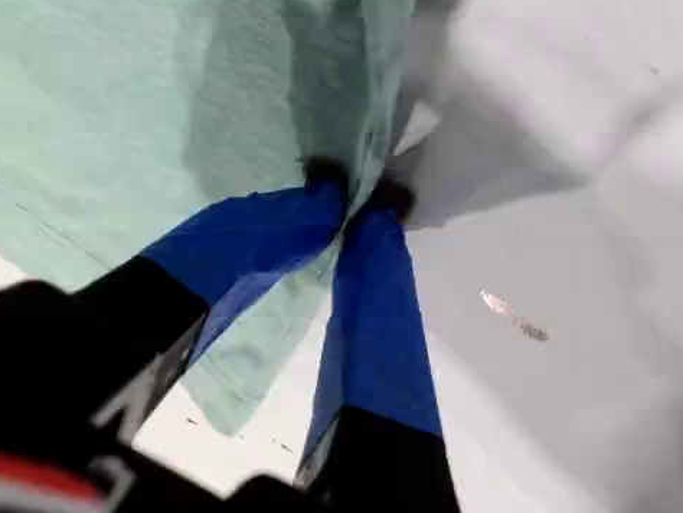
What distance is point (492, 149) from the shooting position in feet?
0.478

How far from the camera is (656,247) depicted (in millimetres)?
141

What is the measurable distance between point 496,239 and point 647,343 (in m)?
0.039

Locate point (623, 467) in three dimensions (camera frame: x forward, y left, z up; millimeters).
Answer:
(174, -69, -52)

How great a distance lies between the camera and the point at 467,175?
0.151 meters

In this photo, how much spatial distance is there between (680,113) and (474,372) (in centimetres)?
8.0

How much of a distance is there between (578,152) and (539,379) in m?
0.061

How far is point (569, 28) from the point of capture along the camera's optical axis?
126 mm

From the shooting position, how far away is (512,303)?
0.534 ft

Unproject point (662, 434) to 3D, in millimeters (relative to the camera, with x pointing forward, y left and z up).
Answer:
(165, -75, -42)

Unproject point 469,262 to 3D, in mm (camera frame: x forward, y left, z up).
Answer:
(162, -29, -2)

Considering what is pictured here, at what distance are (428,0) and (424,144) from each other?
0.029 metres

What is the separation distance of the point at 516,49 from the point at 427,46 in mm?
18

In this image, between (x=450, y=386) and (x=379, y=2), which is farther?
(x=450, y=386)

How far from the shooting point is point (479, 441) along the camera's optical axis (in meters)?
0.190

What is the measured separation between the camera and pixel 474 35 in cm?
13.5

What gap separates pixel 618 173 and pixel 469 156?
0.030 metres

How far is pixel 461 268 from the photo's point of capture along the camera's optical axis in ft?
0.538

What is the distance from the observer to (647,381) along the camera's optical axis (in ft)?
0.520
